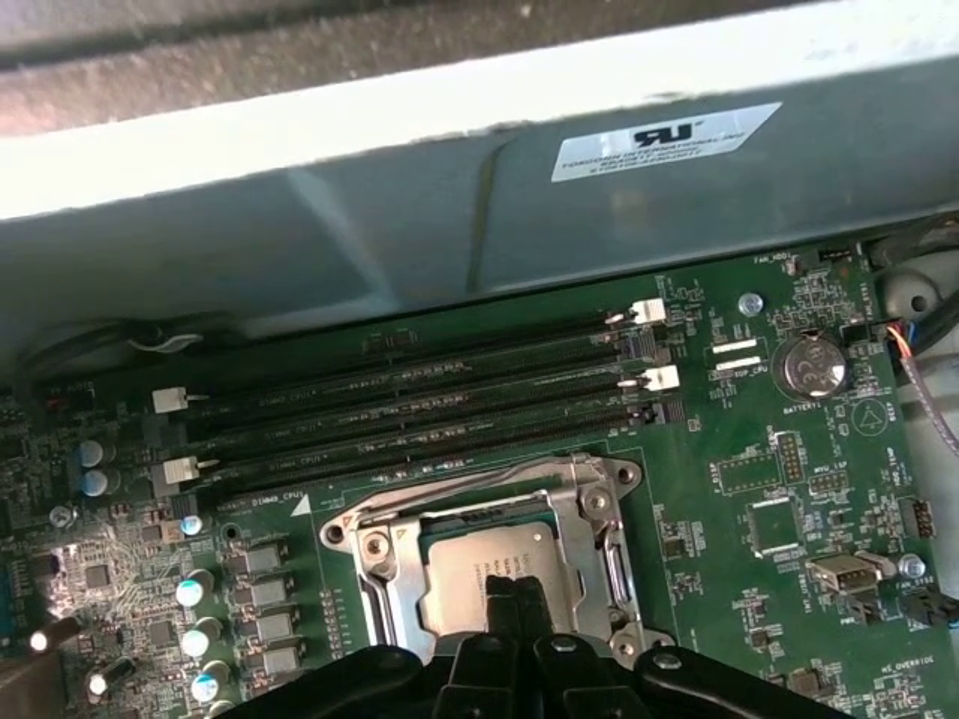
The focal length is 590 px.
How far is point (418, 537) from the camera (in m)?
0.18
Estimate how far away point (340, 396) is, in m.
0.19
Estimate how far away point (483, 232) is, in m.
0.12
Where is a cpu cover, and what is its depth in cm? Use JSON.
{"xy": [465, 569], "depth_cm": 17.9}
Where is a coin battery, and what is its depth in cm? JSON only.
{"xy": [820, 364], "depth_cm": 18.9}
